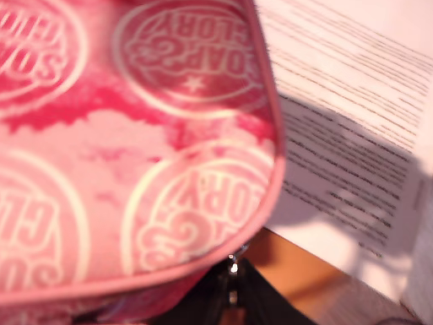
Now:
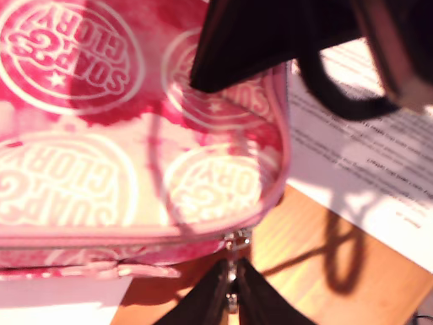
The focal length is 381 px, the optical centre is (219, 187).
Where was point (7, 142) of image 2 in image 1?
out of view
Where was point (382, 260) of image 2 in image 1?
hidden
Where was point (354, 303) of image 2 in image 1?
out of view
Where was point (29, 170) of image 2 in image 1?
out of view
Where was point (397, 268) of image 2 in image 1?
hidden
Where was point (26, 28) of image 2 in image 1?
out of view
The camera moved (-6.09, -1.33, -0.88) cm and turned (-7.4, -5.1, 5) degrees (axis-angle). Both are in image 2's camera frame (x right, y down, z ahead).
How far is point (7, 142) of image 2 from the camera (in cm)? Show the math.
Same point in image 1: out of view, so can't triangulate
Depth ≈ 14.8 cm
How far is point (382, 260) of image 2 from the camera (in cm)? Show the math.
Same point in image 1: hidden, so can't triangulate
Depth ≈ 20.3 cm
